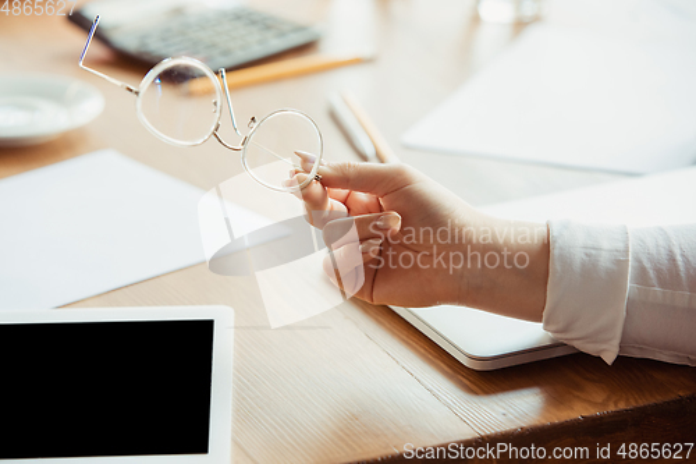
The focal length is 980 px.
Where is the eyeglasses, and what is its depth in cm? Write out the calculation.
Position in the image: (202, 119)
Opposite edges: (82, 55), (316, 166)
Size in the image = sqrt((316 - 82)^2 + (166 - 55)^2) = 259 px
True size ≈ 15.0 cm
Distance = focal length * true size / size in the image = 980 * 15.0 / 259 = 56.8 cm
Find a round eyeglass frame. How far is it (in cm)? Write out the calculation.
Position in the image: (217, 113)
Opposite edges: (84, 49), (320, 177)
Size in the image = sqrt((320 - 84)^2 + (177 - 49)^2) = 268 px
True size ≈ 14.9 cm
Distance = focal length * true size / size in the image = 980 * 14.9 / 268 = 54.5 cm
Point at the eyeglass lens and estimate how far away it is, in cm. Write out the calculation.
Position in the image: (180, 105)
Opposite edges: (157, 74), (205, 140)
Size in the image = sqrt((205 - 157)^2 + (140 - 74)^2) = 82 px
True size ≈ 4.7 cm
Distance = focal length * true size / size in the image = 980 * 4.7 / 82 = 56.2 cm
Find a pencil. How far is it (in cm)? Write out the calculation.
Position in the image: (277, 71)
Opposite edges: (188, 87), (369, 55)
Size in the image = sqrt((369 - 188)^2 + (87 - 55)^2) = 184 px
True size ≈ 16.6 cm
Distance = focal length * true size / size in the image = 980 * 16.6 / 184 = 88.4 cm
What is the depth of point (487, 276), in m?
0.58
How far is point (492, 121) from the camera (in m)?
0.81
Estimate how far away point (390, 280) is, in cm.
58.8
